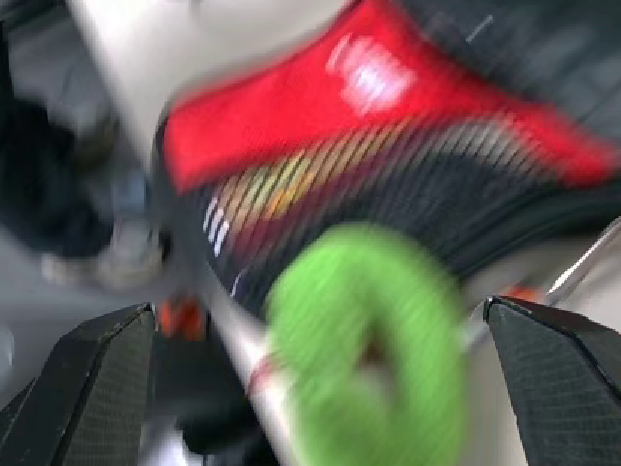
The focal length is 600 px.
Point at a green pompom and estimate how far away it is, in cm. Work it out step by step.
Pixel: (364, 287)
Endpoints: (289, 370), (460, 360)
Size in pixels = √((460 − 289)² + (370 − 360)²) = 171 px
Actual size ≈ 4.6 cm
Distance = focal length × actual size / size in pixels = 600 × 4.6 / 171 = 16.1 cm
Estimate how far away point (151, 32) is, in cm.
28.6
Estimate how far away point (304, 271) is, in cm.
16.9
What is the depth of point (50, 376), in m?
0.07
